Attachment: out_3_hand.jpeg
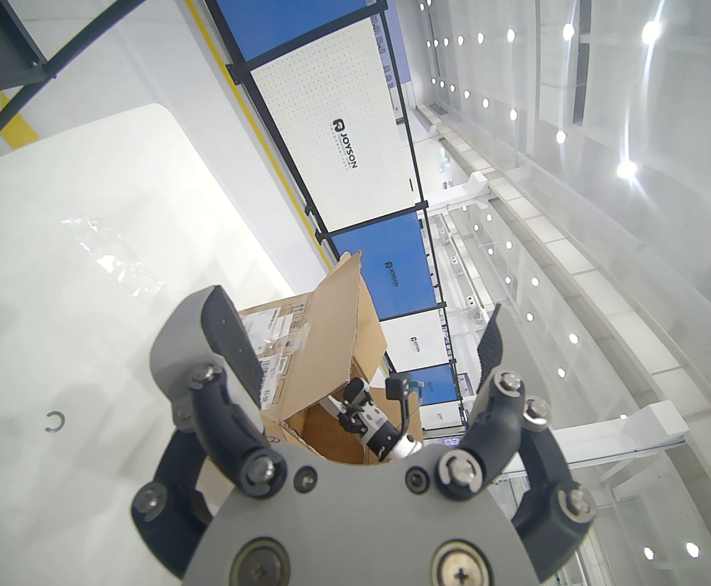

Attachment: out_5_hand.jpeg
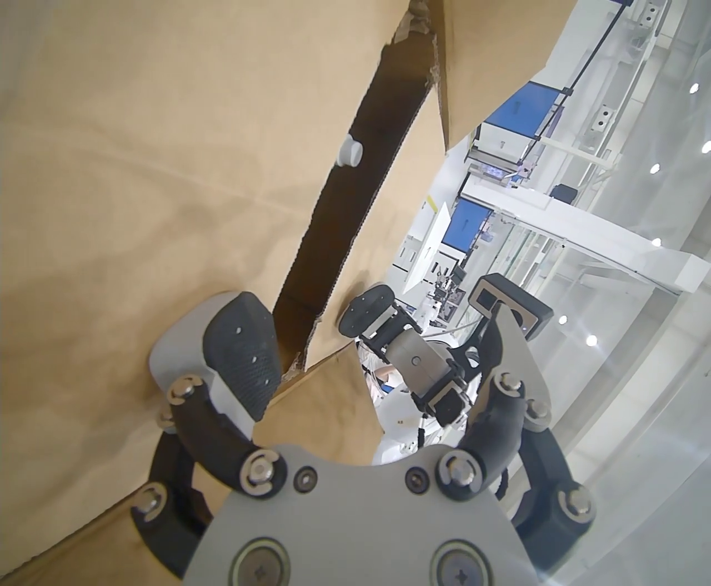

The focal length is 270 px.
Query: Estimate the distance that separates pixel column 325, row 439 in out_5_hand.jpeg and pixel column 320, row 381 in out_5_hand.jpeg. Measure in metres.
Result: 0.04
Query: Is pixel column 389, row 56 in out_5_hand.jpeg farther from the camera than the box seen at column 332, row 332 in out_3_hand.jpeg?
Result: No.
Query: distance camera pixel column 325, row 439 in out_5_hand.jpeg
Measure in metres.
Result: 0.21
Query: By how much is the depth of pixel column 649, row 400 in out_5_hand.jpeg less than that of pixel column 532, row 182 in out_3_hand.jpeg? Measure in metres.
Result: 1.99
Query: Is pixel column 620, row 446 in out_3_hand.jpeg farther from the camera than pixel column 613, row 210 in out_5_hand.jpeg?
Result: No.
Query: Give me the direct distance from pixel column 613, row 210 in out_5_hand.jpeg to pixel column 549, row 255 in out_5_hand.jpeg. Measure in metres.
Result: 1.41
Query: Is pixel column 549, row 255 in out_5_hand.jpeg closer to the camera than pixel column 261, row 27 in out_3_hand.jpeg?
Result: No.
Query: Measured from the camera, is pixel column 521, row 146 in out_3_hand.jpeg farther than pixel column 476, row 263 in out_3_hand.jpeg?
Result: No.
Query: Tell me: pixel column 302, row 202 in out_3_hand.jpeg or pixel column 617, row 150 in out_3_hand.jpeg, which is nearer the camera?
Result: pixel column 302, row 202 in out_3_hand.jpeg
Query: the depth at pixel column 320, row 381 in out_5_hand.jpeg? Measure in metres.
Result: 0.23
